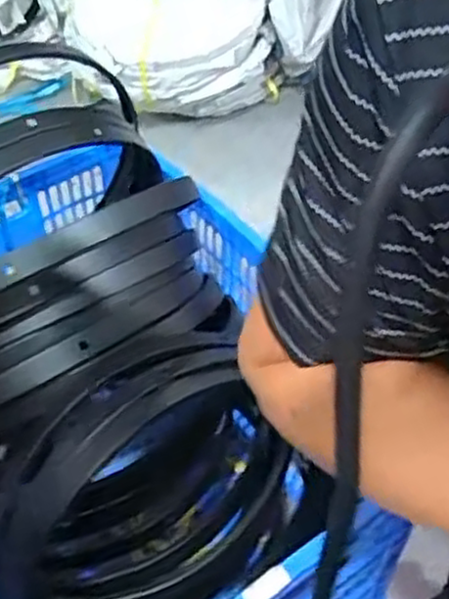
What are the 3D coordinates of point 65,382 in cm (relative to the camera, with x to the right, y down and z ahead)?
(-17.1, 8.7, 77.4)

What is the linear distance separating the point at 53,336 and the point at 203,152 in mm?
891

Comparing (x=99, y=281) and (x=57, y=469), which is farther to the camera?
(x=99, y=281)

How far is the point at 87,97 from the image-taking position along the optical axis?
1.823 m

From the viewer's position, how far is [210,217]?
0.985m

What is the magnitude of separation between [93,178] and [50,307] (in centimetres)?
36.2

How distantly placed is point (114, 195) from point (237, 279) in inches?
10.55

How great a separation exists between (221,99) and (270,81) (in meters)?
0.140

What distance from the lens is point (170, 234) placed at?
873 millimetres

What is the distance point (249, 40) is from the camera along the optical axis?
1.458 metres

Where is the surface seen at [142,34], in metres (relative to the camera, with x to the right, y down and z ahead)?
(-0.180, -0.582, 1.519)

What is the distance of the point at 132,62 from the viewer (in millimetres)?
1522

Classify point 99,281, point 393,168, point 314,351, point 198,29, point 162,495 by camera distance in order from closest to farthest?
point 393,168
point 314,351
point 99,281
point 162,495
point 198,29

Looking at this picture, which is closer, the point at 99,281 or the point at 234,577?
the point at 99,281

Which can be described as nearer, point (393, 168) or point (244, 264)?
point (393, 168)

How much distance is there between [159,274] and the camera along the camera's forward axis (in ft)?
2.807

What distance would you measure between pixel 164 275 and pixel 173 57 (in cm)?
76.2

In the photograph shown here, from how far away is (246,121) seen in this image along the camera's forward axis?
1660 millimetres

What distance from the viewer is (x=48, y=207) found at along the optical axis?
41.90 inches

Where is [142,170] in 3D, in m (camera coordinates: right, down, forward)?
(-0.130, -0.204, 1.119)

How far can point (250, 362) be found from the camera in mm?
404

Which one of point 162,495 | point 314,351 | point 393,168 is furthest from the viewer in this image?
point 162,495

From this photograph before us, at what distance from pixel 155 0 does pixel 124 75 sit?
0.647ft
